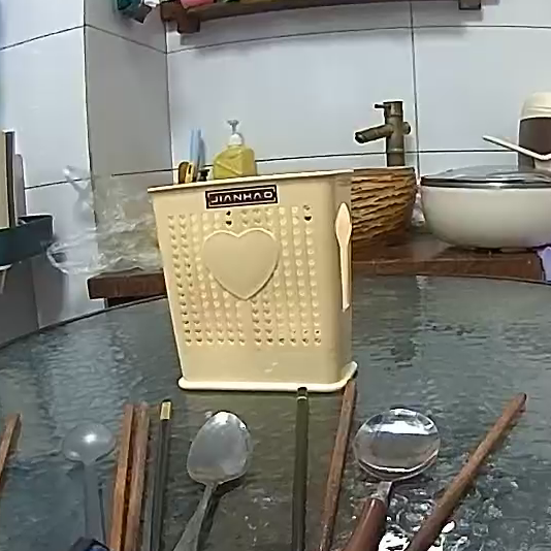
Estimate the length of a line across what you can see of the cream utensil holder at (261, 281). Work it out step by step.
Real size ~ 13.8 cm
Edge pixels: (167, 290), (351, 280)
Size in pixels = sqrt((351 - 167)**2 + (290 - 280)**2) = 184 px
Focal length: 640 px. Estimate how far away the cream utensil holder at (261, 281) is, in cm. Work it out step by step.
Depth = focal length * real size / size in pixels = 640 * 13.8 / 184 = 48.0 cm
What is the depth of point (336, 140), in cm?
141.1
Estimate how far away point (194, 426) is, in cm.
41.3
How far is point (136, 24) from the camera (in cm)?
119.8
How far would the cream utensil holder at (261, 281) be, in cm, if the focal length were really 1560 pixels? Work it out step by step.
Depth = focal length * real size / size in pixels = 1560 * 13.8 / 184 = 117.0 cm
